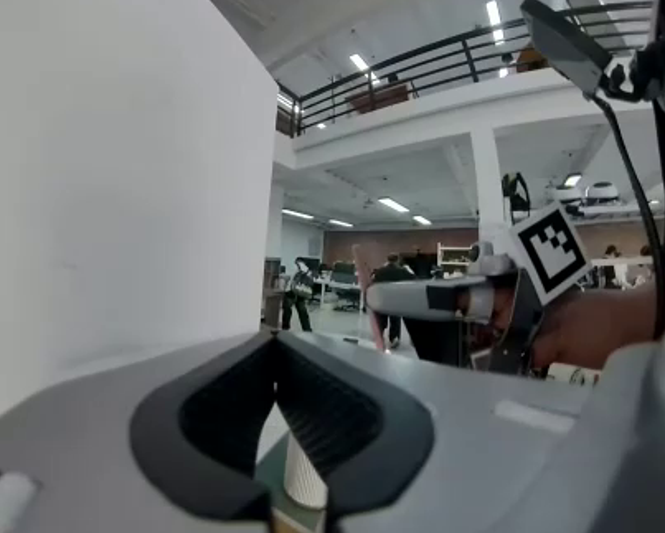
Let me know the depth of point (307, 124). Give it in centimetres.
Looks like 341.8 cm.
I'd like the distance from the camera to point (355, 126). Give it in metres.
Depth: 2.743 m.
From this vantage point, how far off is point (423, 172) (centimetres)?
Estimated at 382.5 cm.
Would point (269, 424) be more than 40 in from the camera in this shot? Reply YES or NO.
NO
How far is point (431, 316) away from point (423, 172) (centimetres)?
I get 416.3 cm.
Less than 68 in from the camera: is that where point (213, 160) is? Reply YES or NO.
YES
